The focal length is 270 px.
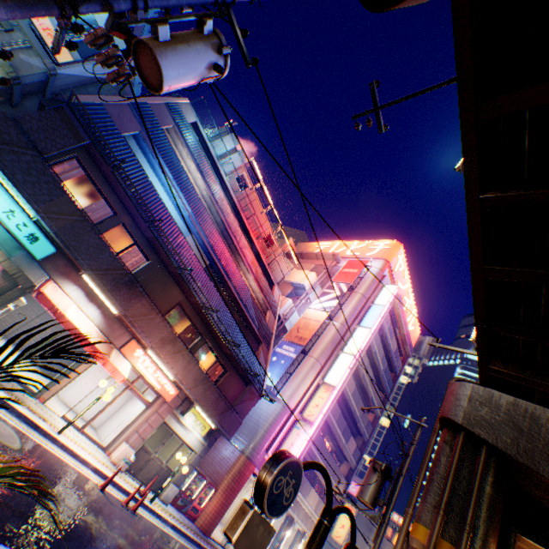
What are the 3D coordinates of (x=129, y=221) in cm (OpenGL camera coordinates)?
(-678, 247, -1288)

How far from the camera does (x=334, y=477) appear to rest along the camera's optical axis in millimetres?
26312

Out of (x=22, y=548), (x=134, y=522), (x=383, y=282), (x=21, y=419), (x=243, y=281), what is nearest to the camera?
(x=22, y=548)

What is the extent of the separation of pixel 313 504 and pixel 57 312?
26069 mm

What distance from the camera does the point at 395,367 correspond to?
35188 millimetres

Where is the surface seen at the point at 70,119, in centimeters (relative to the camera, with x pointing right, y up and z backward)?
(-753, 572, -1014)

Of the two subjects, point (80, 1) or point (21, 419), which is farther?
point (21, 419)

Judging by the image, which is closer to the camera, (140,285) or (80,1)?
(80,1)

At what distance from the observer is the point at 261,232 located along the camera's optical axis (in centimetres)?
2622

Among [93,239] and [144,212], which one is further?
[144,212]

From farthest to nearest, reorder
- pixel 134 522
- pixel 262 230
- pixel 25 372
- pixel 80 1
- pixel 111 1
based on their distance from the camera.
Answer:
pixel 262 230
pixel 25 372
pixel 134 522
pixel 111 1
pixel 80 1

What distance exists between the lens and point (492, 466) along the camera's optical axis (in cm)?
726

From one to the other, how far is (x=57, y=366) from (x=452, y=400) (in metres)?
19.9

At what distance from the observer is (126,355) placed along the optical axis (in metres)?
12.9

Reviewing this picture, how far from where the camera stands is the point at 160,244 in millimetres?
12656

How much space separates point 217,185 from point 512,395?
1933 centimetres

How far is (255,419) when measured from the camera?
21.0 meters

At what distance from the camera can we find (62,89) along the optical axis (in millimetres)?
13820

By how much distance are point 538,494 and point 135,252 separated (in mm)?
16335

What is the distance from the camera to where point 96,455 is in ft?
38.4

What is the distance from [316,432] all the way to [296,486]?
2388 cm

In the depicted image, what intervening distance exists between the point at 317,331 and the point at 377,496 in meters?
14.9

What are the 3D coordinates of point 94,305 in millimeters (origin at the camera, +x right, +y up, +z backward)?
(-7800, -1359, -11914)
